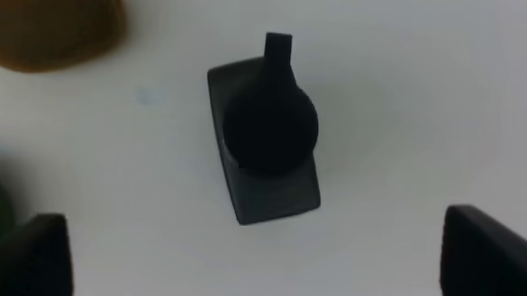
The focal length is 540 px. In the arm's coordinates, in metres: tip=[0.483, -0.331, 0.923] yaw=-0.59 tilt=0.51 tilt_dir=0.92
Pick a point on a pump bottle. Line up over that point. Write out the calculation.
Pump bottle: pixel (261, 141)
Going straight down, the gripper lands at: (242, 207)
Error right in the picture: about 0.006 m
Error up in the picture: about 0.023 m
Picture right, in the arm's axes = (cos(yaw), sin(yaw)) = (cos(-0.59), sin(-0.59)) = (0.831, -0.556)
Picture up, in the arm's axes = (-sin(yaw), cos(yaw)) = (0.556, 0.831)
Move = error right * picture right + error up * picture up = 0.006 * (0.831, -0.556) + 0.023 * (0.556, 0.831) = (0.018, 0.016) m
New position = tip + move = (0.483, -0.331) + (0.018, 0.016) = (0.501, -0.315) m
Distance to move = sqrt(0.018^2 + 0.016^2) = 0.024 m
Already lined up (within 0.02 m)? 0.024 >= 0.02, so no
